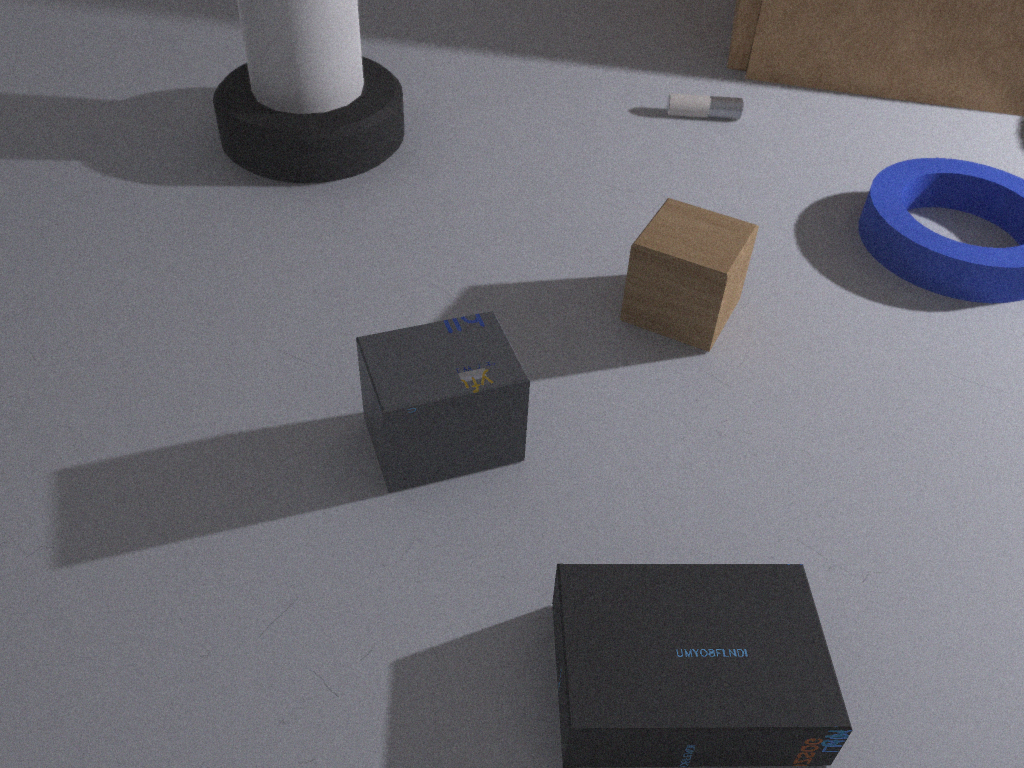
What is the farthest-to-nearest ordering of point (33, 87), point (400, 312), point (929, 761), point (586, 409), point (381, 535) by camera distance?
point (33, 87)
point (400, 312)
point (586, 409)
point (381, 535)
point (929, 761)

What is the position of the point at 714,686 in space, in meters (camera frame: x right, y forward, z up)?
(0.067, 0.308, -0.099)

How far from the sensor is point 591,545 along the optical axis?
0.38 meters

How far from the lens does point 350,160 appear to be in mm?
561

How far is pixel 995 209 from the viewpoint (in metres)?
0.56

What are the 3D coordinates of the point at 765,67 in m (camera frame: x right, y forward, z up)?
(0.185, 0.682, 0.230)

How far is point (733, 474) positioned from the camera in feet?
1.35

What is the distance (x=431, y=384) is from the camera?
1.223ft

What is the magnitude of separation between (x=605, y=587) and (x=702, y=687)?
0.157ft

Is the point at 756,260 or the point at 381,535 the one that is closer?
the point at 381,535

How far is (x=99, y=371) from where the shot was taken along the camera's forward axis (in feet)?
1.45

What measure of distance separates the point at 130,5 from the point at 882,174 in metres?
0.58

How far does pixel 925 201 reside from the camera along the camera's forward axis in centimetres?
57.0

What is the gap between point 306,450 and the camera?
41.2 centimetres

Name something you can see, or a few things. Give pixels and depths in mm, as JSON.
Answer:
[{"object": "battery", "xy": [704, 106], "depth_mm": 635}, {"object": "block", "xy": [687, 273], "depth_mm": 445}]

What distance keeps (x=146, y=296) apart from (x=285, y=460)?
0.14 meters

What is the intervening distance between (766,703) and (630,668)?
45 millimetres

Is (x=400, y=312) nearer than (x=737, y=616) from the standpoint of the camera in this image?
No
